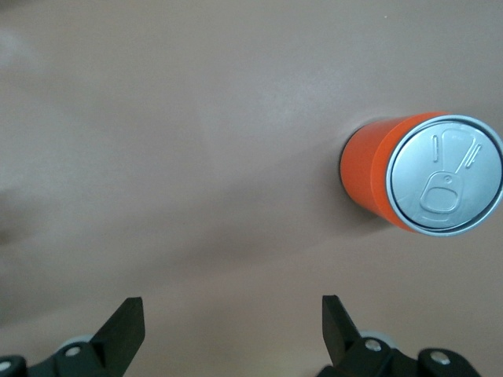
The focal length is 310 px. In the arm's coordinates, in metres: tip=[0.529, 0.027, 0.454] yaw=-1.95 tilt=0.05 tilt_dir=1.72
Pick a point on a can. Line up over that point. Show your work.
Can: pixel (425, 170)
Going straight down, the gripper lands at: (256, 187)
Error right in the image ~ 0.235 m
Error up in the image ~ 0.047 m
Image right, in the arm's axes = (cos(yaw), sin(yaw)) = (cos(-1.95), sin(-1.95)) = (-0.370, -0.929)
Image up, in the arm's axes = (-sin(yaw), cos(yaw)) = (0.929, -0.370)
Move = error right * image right + error up * image up = 0.235 * (-0.370, -0.929) + 0.047 * (0.929, -0.370) = (-0.043, -0.236) m
Target = tip + move = (0.529, 0.027) + (-0.043, -0.236) = (0.486, -0.209) m
Distance to move = sqrt((-0.043)**2 + (-0.236)**2) = 0.240 m
Lined up before the move (within 0.02 m)? 0.240 >= 0.02, so no
